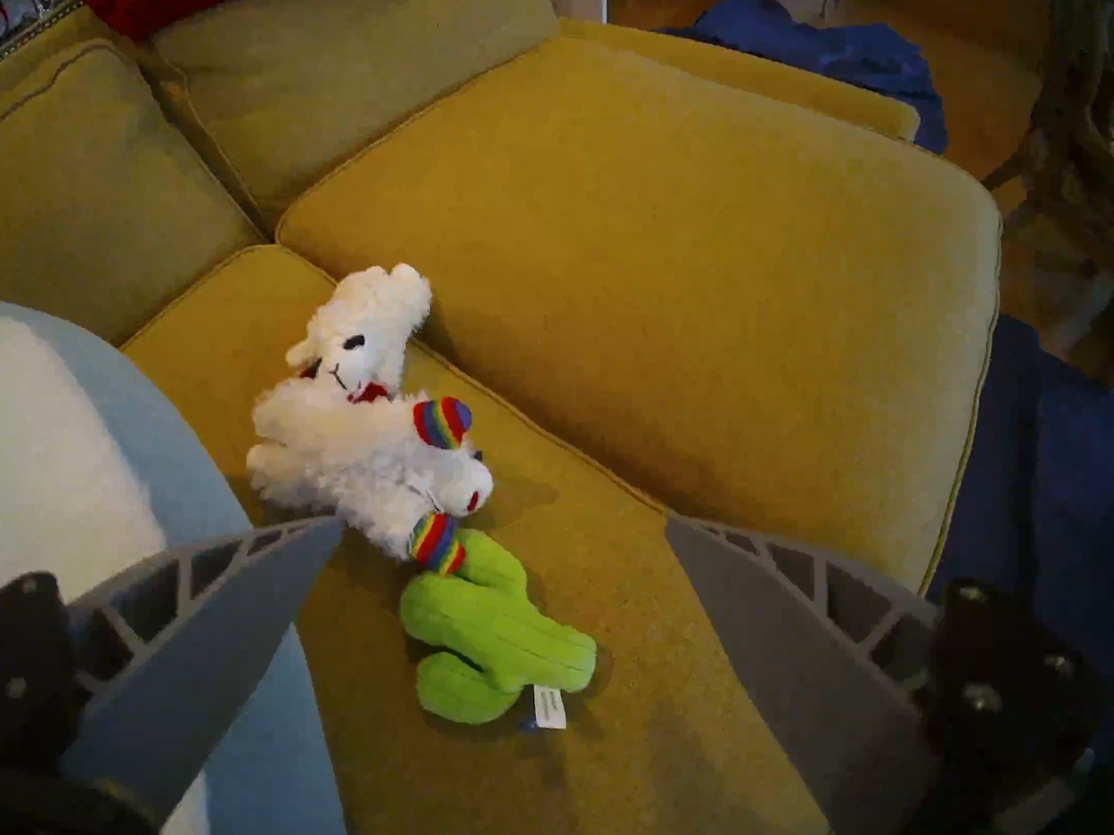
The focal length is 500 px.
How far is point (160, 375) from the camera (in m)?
0.41
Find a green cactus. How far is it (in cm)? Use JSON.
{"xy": [477, 614], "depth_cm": 24.9}
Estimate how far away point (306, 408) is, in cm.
29.7
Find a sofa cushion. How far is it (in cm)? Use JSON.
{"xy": [286, 79], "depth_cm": 52.8}
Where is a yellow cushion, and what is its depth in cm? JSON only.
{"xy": [736, 290], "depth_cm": 39.4}
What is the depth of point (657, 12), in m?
2.39
